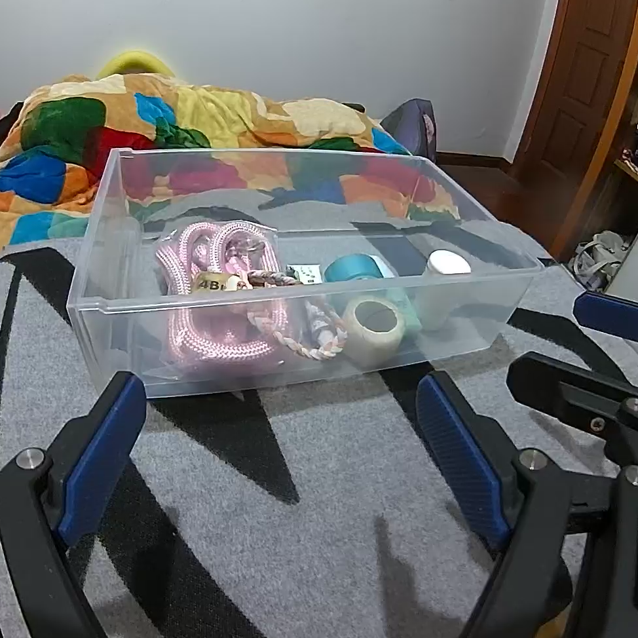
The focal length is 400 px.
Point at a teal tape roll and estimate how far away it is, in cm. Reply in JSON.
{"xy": [349, 268], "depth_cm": 24.7}
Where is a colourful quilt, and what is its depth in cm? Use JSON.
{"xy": [37, 190], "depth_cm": 54.1}
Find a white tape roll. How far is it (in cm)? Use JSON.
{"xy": [375, 323], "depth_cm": 19.5}
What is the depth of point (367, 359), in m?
0.216
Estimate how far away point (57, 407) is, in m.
0.179
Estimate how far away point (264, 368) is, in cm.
19.7
